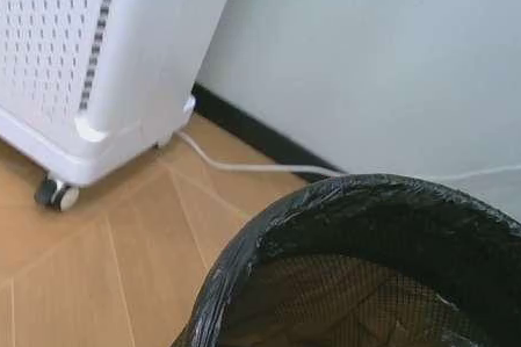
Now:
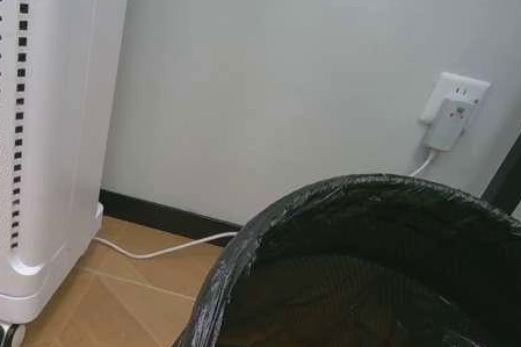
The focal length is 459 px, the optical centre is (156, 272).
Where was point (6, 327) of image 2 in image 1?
[59, 184]
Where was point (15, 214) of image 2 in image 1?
[90, 74]
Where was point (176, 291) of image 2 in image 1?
[240, 209]
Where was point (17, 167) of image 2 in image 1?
[101, 25]
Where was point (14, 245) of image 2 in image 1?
[83, 106]
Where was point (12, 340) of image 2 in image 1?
[62, 198]
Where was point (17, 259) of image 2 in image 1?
[83, 121]
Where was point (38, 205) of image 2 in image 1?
[114, 73]
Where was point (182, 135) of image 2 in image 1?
[304, 48]
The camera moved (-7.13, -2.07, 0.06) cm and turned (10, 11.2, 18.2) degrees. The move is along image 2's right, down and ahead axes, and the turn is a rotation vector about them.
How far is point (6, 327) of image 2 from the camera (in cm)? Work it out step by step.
In image 1: (59, 184)
Lens distortion: small
With the camera's turn undone = (59, 184) rotated by (-10, -11.2, -18.2) degrees = (-49, 312)
Shift in x = -49 - 6 = -55 px
Pixels from centre = -49 - 156 = -205 px
Depth = (focal length * move right - pixels from centre * move ahead) / shift = (459 * (-7.13) - (-205) * 0.06) / (-55) = (-3272.67 - (-12.3)) / (-55) = -3260.37 / (-55) = 59.3 cm
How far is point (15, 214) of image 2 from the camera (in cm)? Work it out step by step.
In image 1: (90, 74)
Lens distortion: small
With the camera's turn undone = (90, 74) rotated by (-10, -11.2, -18.2) degrees = (-46, 198)
Shift in x = -46 - 15 = -61 px
Pixels from centre = -46 - 156 = -202 px
Depth = (focal length * move right - pixels from centre * move ahead) / shift = (459 * (-7.13) - (-202) * 0.06) / (-61) = (-3272.67 - (-12.12)) / (-61) = -3260.55 / (-61) = 53.5 cm
